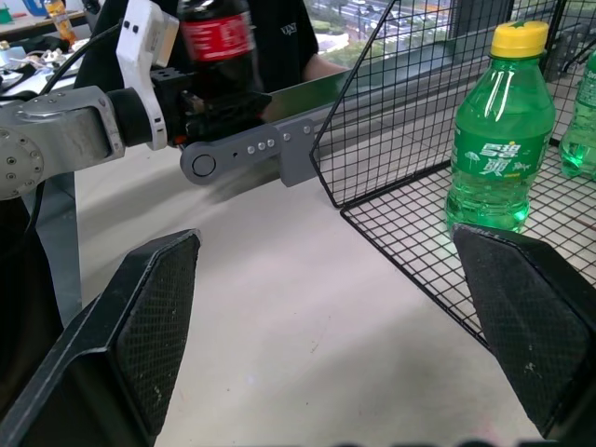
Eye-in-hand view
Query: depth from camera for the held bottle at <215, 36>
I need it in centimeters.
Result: 29.5 cm.
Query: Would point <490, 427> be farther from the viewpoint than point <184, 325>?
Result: Yes.
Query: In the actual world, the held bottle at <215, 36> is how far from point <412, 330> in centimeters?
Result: 26.6 cm.
